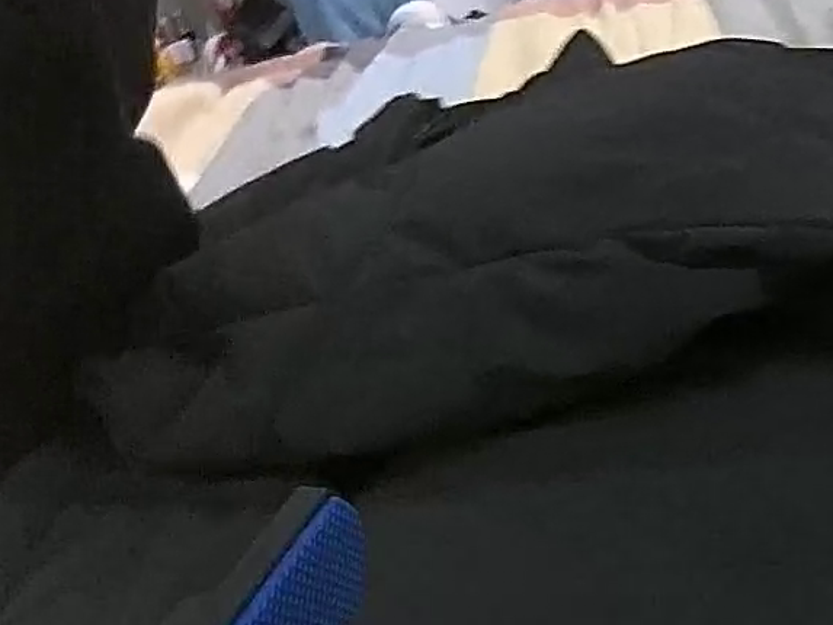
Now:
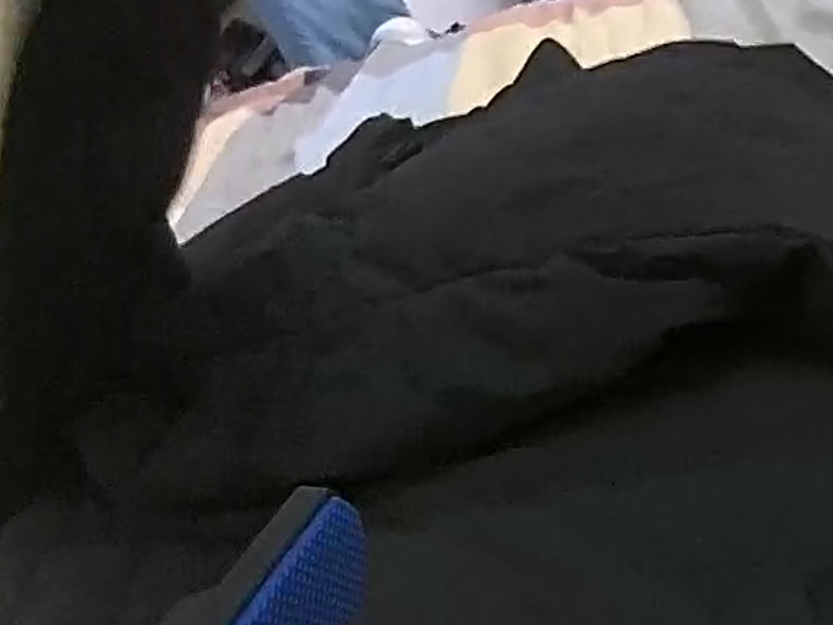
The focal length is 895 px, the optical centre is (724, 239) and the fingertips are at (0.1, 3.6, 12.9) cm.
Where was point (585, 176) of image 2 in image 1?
[632, 162]
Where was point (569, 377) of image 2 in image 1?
[610, 361]
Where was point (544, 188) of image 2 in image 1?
[588, 173]
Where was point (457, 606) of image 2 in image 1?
[490, 582]
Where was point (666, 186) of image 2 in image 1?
[715, 178]
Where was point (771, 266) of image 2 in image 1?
[817, 261]
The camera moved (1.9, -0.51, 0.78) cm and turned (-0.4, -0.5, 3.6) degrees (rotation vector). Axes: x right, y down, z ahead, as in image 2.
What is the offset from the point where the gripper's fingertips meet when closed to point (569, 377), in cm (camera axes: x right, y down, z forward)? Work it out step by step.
Same point in image 1: (610, 361)
Lens distortion: small
With the camera's turn undone = (610, 361) rotated by (0.4, 0.5, -3.6) degrees = (626, 361)
Shift in x = 626 - 569 = 57 px
Pixels from centre = 626 - 724 = -98 px
Depth = (focal length · move right - pixels from centre · move ahead) / shift = (895 · 1.9 - (-98) · 0.78) / 57 = (1700.5 - (-76.44)) / 57 = 1776.94 / 57 = 31.2 cm
Right of the camera = (x - centre x) · depth / focal length = (569 - 724) · 31.2 / 895 = -5.4 cm
Down from the camera = (y - centre y) · depth / focal length = (377 - 239) · 31.2 / 895 = 4.8 cm
Offset = (right, down, depth) - fingertips = (-5.4, 4.8, 31.2) - (0.1, 3.6, 12.9) = (-5.5, 1.2, 18.3) cm
Between the fingers? no
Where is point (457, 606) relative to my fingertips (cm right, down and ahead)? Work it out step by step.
Same point in image 1: (490, 582)
Lens distortion: too large to triangulate
Depth ≈ 26.3 cm
Right of the camera ≈ -8.7 cm
Down from the camera ≈ 11.9 cm
Offset = (right, down, depth) - fingertips = (-8.7, 11.9, 26.3) - (0.1, 3.6, 12.9) = (-8.8, 8.3, 13.4) cm
Between the fingers? no
